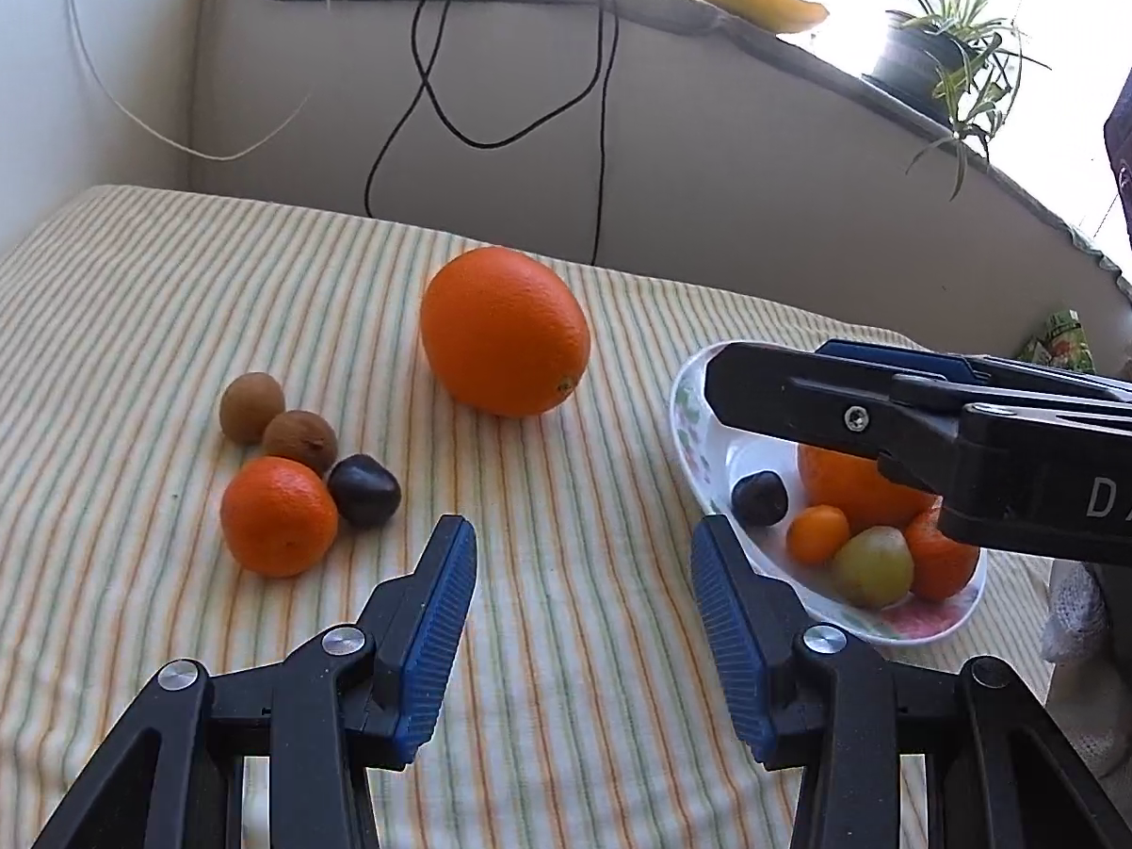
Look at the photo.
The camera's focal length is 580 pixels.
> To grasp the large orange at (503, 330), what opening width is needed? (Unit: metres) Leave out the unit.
0.061
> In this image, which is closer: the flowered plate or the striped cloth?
striped cloth
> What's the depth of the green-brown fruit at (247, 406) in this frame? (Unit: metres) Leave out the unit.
0.183
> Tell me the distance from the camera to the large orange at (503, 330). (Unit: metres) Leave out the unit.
0.209
